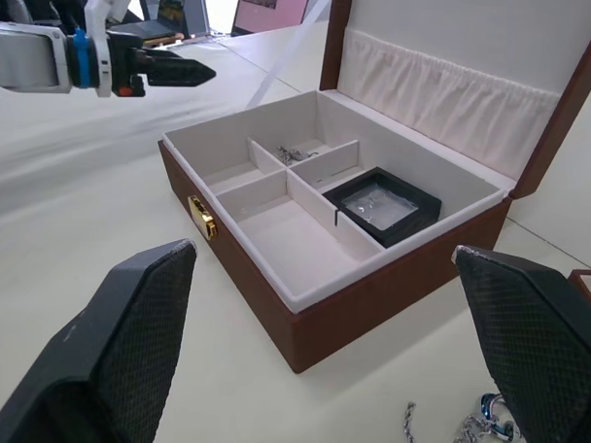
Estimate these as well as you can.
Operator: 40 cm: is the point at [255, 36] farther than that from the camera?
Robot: yes
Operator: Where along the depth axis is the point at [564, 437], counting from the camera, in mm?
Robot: 63 mm
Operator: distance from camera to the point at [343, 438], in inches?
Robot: 7.3 in
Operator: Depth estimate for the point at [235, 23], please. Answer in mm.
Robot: 1297 mm
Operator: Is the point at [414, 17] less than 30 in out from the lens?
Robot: yes
